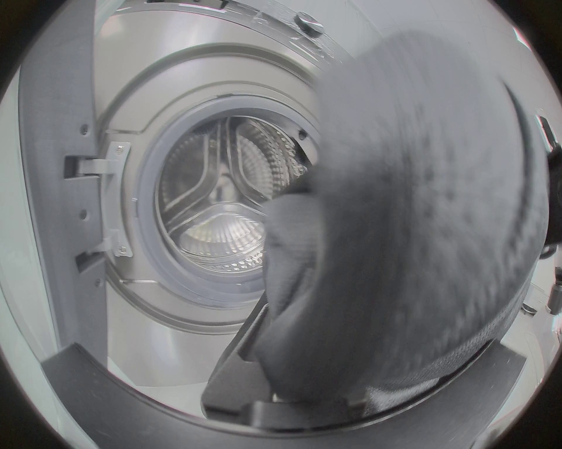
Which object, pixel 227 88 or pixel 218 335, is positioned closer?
pixel 227 88

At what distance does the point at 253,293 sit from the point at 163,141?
257mm

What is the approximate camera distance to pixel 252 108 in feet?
0.53

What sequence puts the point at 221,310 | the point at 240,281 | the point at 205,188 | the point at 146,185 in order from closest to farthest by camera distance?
the point at 146,185 < the point at 221,310 < the point at 240,281 < the point at 205,188

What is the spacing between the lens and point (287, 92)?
0.18m

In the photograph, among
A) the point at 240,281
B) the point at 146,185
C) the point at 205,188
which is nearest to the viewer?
the point at 146,185

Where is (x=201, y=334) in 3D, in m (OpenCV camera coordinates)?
(-0.134, 0.189, 0.205)

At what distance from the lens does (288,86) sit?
0.575 feet

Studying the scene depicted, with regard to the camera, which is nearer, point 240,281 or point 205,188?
point 240,281

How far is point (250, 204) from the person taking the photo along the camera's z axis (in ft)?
1.67

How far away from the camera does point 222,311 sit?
22.1cm

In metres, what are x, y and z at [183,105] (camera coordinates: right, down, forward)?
(-0.108, -0.131, 0.124)

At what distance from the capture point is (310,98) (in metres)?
0.20

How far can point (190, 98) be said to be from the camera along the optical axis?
12.5 centimetres

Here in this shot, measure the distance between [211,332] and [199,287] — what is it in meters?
0.10

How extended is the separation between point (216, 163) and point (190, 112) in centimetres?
31.0

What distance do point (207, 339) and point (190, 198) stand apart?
36.8cm

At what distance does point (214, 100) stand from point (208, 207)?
0.35 meters

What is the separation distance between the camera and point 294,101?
191 millimetres

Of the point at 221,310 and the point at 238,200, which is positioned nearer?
the point at 221,310

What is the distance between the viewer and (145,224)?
0.452 feet

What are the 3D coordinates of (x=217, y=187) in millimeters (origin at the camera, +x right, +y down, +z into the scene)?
(-190, -109, 437)

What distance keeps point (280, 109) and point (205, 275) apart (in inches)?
11.57
